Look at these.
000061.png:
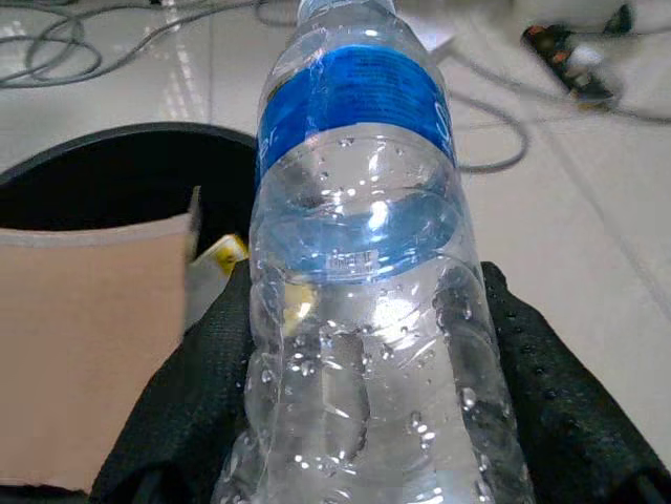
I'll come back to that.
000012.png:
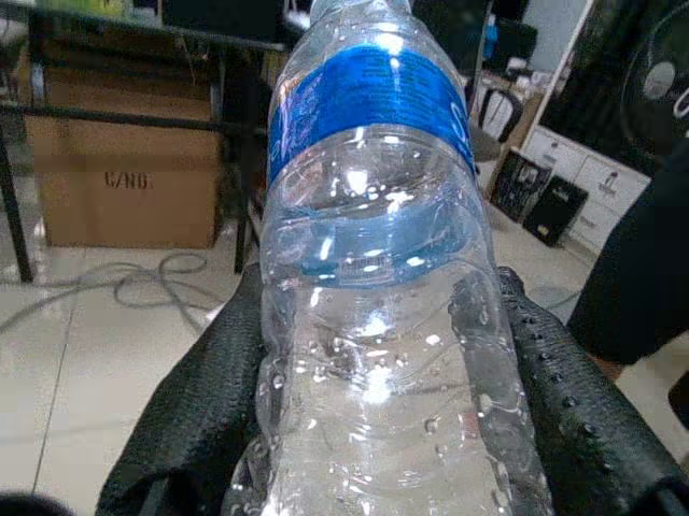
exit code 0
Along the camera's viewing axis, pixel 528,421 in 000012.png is 0.063 m out.
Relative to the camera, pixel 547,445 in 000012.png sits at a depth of 0.061 m.
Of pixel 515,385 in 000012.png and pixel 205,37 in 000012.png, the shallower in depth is pixel 515,385 in 000012.png.
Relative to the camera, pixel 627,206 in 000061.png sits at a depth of 0.615 m.
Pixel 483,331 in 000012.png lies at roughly 0.069 m from the camera.
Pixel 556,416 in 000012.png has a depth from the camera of 0.061 m.
